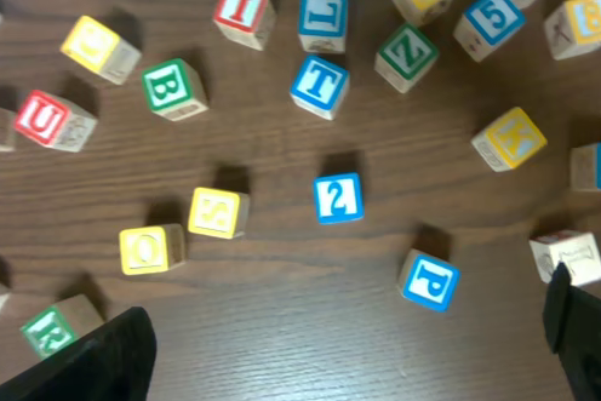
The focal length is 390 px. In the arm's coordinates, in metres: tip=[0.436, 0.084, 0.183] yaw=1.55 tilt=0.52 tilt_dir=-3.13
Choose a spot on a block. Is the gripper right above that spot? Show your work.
Block: at (583, 27)
Where the gripper would land: (347, 261)
Offset right in the picture ≈ 0.158 m
Offset up in the picture ≈ 0.158 m
Picture right, in the arm's axes = (cos(yaw), sin(yaw)) = (cos(1.55), sin(1.55)) = (0.021, 1.000)
Picture up, in the arm's axes = (-sin(yaw), cos(yaw)) = (-1.000, 0.021)
Move = offset right × picture right + offset up × picture up = 0.158 × (0.021, 1.000) + 0.158 × (-1.000, 0.021) = (-0.155, 0.161) m
New position = tip + move = (0.436, 0.084) + (-0.155, 0.161) = (0.281, 0.245) m
Length of the move = √((-0.155)² + 0.161²) = 0.223 m
Lined up (within 0.02 m)? 0.223 ≥ 0.02, so no
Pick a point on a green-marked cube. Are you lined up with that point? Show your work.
Green-marked cube: at (408, 53)
Where the gripper would land: (347, 261)
Offset right in the picture ≈ 0.041 m
Offset up in the picture ≈ 0.139 m
Picture right, in the arm's axes = (cos(yaw), sin(yaw)) = (cos(1.55), sin(1.55)) = (0.021, 1.000)
Picture up, in the arm's axes = (-sin(yaw), cos(yaw)) = (-1.000, 0.021)
Move = offset right × picture right + offset up × picture up = 0.041 × (0.021, 1.000) + 0.139 × (-1.000, 0.021) = (-0.138, 0.044) m
New position = tip + move = (0.436, 0.084) + (-0.138, 0.044) = (0.298, 0.128) m
Length of the move = √((-0.138)² + 0.044²) = 0.145 m
Lined up (within 0.02 m)? 0.145 ≥ 0.02, so no
